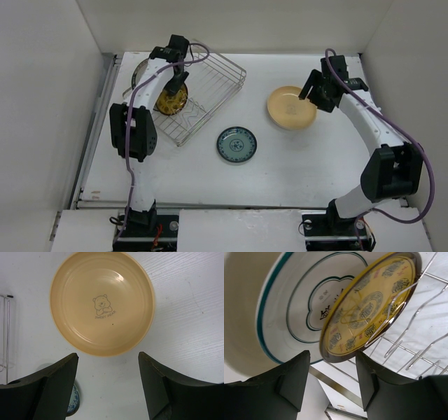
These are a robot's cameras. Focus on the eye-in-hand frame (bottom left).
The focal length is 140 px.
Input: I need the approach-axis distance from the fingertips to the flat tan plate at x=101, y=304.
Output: around 0.144 metres
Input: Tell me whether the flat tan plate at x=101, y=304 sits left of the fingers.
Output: yes
